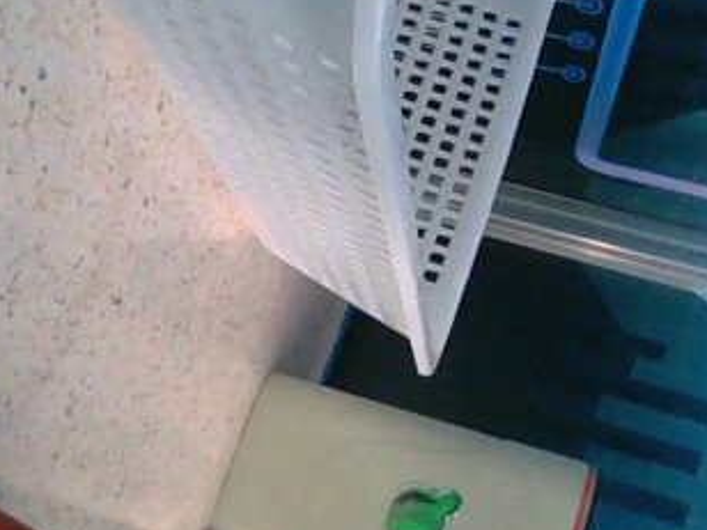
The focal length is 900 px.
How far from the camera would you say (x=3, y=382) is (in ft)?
0.88

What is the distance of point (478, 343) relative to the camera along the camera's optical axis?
78.9 centimetres

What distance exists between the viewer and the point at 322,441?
0.54m

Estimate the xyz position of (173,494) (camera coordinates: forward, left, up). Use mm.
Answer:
(452, 93, -118)

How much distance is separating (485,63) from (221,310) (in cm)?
20.3

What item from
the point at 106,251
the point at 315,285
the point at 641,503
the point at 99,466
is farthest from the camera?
the point at 641,503

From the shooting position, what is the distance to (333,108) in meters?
0.22

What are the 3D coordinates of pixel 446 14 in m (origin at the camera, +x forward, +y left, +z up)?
(0.510, -0.051, 0.141)

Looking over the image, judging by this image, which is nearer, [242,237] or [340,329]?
[242,237]

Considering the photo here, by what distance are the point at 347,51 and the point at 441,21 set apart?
1.112 ft

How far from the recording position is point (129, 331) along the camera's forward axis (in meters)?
0.35

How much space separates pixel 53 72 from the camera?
250mm

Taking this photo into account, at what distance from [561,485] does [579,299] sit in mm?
309

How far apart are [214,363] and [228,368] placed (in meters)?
0.03

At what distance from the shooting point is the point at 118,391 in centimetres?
35.2

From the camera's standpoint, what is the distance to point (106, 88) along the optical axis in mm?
280

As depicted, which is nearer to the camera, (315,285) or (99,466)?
(99,466)

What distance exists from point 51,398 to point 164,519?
0.17 metres

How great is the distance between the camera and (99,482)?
0.36m

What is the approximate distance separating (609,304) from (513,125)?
0.33m

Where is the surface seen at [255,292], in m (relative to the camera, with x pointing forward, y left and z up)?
(0.491, 0.054, -0.015)

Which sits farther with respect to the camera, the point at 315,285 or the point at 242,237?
the point at 315,285

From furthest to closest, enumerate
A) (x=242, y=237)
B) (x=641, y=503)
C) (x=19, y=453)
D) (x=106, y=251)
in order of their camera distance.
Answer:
(x=641, y=503)
(x=242, y=237)
(x=106, y=251)
(x=19, y=453)
